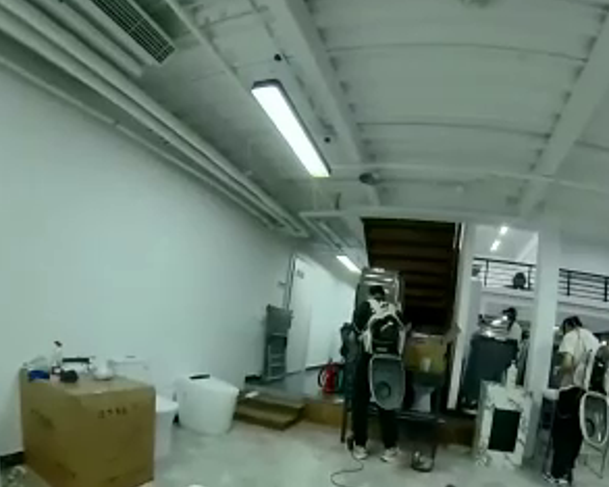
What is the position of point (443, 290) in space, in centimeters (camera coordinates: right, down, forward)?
(202.2, 62.0, 429.0)

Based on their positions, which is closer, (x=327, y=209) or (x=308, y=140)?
(x=308, y=140)

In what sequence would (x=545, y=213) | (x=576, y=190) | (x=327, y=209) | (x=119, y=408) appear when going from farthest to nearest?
(x=327, y=209) > (x=545, y=213) > (x=576, y=190) > (x=119, y=408)

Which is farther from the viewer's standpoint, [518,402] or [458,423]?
[458,423]

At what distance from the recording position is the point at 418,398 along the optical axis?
3.086 metres

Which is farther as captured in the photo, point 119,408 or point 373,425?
point 373,425

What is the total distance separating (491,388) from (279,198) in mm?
3461

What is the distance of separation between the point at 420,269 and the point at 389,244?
58.7 cm

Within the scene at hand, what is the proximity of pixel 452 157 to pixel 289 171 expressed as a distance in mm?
1827

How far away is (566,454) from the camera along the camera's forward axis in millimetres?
1649

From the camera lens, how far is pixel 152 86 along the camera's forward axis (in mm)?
2697

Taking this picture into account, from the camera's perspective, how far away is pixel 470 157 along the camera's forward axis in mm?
2771

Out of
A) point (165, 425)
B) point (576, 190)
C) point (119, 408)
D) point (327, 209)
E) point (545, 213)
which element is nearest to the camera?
point (119, 408)

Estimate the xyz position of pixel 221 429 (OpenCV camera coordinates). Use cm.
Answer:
(-90.5, 175.9, 277.4)

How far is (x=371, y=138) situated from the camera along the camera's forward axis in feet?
9.723

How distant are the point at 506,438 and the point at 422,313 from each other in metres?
2.422

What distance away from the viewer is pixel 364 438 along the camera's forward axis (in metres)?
2.532

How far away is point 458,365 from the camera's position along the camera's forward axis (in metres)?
3.127

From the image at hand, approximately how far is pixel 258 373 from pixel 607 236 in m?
4.964

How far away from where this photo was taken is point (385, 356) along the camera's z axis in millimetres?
2413

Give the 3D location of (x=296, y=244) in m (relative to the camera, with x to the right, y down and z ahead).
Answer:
(-0.143, 0.012, 5.487)

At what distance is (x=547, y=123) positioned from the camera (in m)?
2.022

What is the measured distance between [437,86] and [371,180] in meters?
1.016
